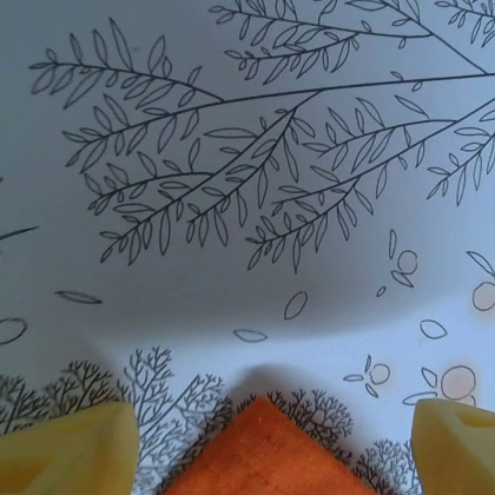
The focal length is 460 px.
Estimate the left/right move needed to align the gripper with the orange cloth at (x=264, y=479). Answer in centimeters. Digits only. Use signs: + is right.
-0.2
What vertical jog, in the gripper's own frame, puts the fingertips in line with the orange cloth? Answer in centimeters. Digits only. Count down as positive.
1.7
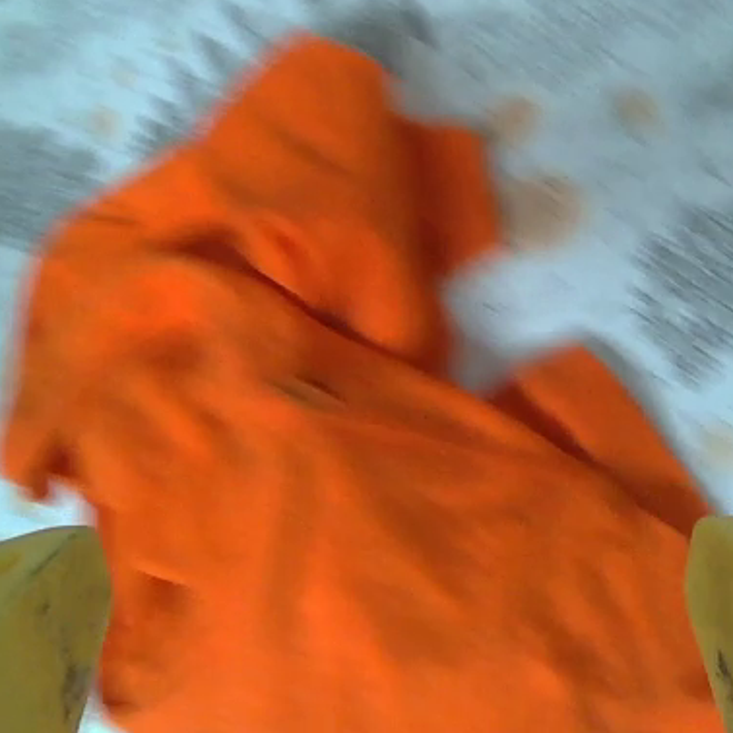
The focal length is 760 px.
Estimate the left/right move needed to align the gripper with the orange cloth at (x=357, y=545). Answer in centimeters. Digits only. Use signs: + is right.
-0.9
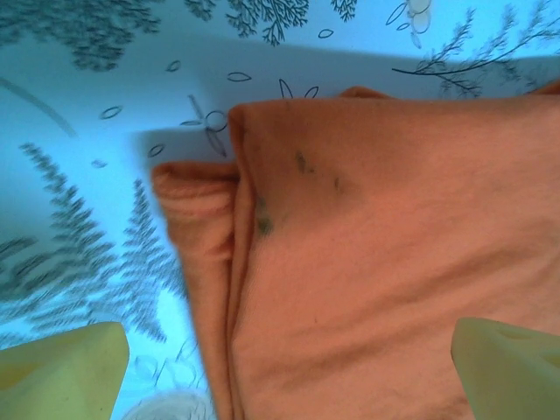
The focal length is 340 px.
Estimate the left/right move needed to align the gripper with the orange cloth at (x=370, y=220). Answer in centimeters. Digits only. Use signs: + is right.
2.8
